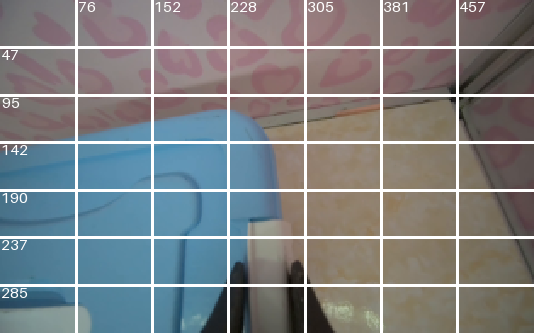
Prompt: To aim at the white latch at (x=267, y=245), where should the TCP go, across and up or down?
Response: Right 0.1 inches, up 0.5 inches.

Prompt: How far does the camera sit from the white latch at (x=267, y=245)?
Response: About 3.7 inches.

